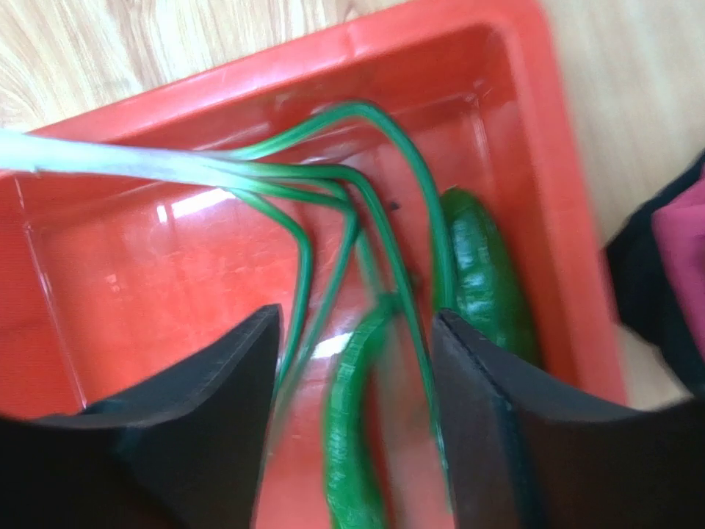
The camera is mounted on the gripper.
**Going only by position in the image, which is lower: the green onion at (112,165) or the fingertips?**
the fingertips

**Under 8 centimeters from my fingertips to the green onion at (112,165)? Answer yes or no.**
no

